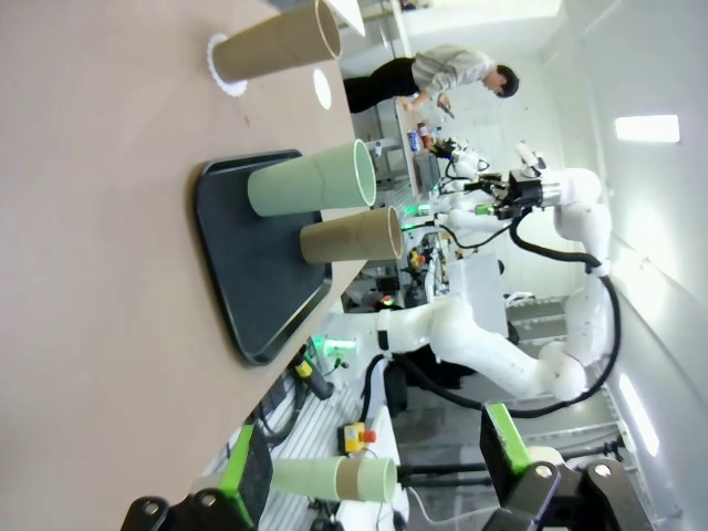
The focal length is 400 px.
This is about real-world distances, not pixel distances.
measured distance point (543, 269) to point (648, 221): 214.9 centimeters
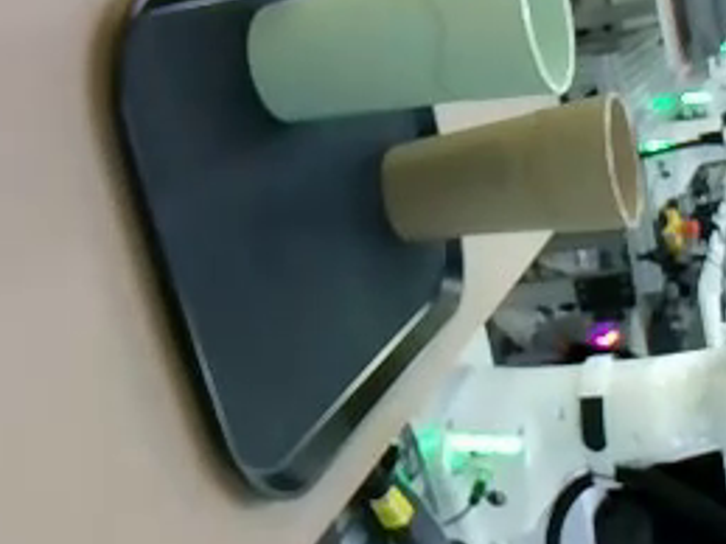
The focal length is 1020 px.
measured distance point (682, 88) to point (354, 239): 213.1 centimeters
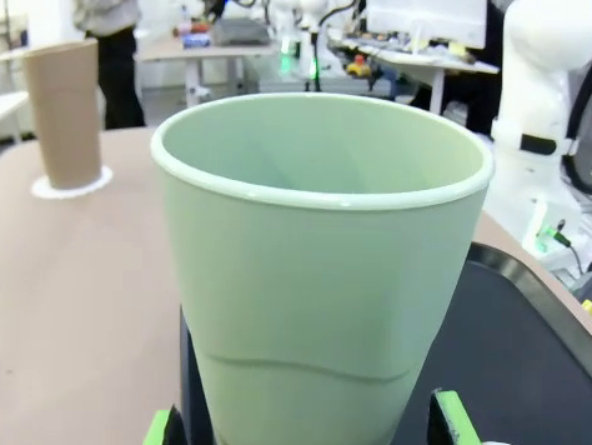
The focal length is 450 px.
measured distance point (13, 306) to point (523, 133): 63.5 centimeters
